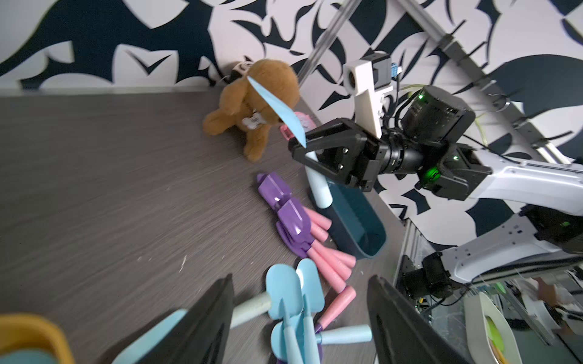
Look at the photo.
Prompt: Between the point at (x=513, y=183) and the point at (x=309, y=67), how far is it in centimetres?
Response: 77.8

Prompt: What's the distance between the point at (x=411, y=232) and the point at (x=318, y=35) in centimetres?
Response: 80.5

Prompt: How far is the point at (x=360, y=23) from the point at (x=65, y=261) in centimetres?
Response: 93.9

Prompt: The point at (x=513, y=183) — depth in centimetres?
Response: 29.6

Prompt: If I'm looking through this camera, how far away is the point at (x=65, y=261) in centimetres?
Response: 24.5

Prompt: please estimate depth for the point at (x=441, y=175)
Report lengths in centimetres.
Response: 27.9

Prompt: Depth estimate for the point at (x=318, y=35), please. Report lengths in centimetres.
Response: 79.2

